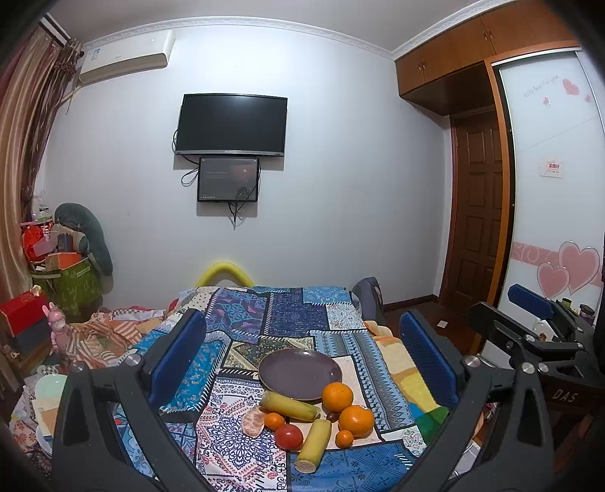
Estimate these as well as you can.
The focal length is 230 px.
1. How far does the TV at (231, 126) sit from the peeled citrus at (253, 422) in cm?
152.8 cm
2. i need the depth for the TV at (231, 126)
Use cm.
133.1 cm
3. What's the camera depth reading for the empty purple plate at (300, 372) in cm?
50.0 cm
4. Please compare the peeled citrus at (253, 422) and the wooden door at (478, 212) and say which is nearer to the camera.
the peeled citrus
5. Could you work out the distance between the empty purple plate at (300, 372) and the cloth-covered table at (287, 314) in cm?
30.4 cm
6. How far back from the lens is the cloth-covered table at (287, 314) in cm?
79.3 cm
